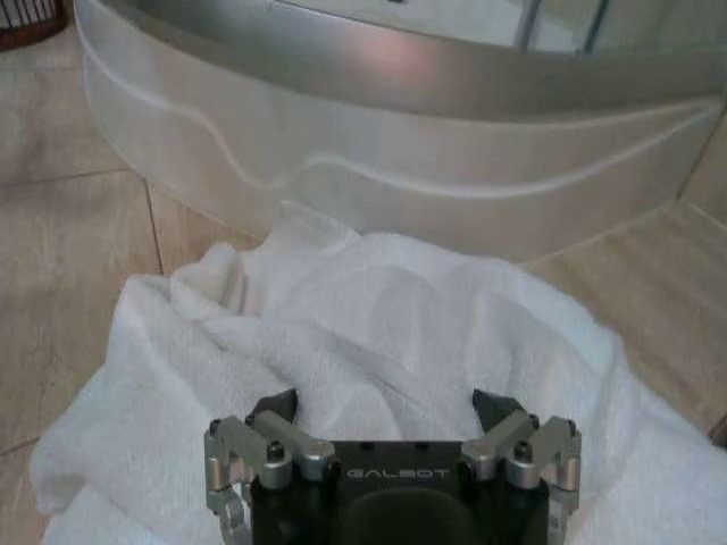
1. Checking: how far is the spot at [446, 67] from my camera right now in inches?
15.2 in
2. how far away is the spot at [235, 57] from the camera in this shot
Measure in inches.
16.6 in
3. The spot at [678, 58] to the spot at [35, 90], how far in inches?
41.8 in
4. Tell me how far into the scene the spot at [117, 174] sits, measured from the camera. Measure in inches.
21.4 in
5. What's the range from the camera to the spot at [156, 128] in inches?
19.0 in
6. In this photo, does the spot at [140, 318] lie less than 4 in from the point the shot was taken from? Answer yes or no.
No
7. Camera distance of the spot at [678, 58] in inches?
20.4 in
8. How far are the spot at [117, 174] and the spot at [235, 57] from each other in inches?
10.4 in
